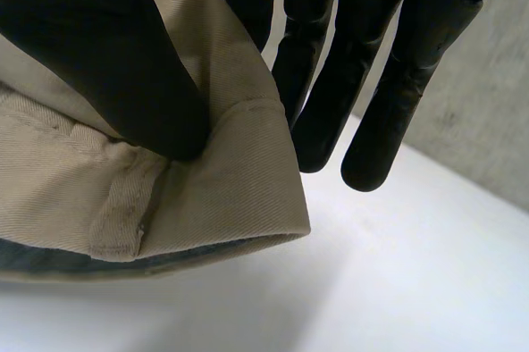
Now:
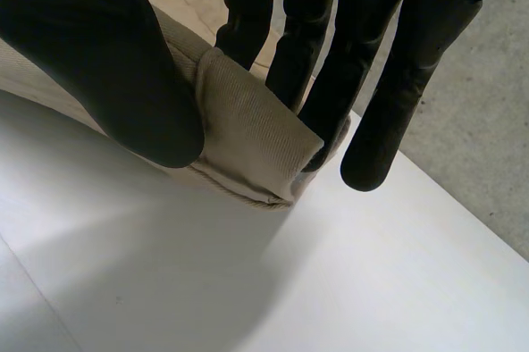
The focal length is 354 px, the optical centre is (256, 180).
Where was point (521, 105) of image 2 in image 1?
out of view
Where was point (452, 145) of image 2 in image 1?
[489, 150]
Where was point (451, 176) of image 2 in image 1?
[494, 179]
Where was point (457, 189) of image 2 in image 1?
[503, 190]
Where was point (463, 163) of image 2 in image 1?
[503, 165]
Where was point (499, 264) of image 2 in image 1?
out of view
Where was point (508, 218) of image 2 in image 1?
out of view
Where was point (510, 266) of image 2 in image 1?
out of view
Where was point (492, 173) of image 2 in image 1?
out of view
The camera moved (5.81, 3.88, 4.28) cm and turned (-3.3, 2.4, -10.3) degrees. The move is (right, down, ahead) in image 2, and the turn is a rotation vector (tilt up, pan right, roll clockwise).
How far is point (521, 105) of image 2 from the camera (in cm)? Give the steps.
In image 1: out of view, so can't triangulate
Estimated depth ≈ 48.0 cm
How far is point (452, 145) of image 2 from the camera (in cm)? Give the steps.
In image 1: (489, 150)
Lens distortion: small
With the camera's turn undone = (489, 150) rotated by (3.3, -2.4, 10.3) degrees = (472, 171)
Parallax in y = 171 − 145 = 26 px
Pixels from centre = 171 − 180 = -9 px
Depth = (focal length × move down − pixels from centre × move ahead) / parallax = (354 × 3.88 − (-9) × 4.28) / 26 = (1373.52 − (-38.52)) / 26 = 1412.04 / 26 = 54.3 cm
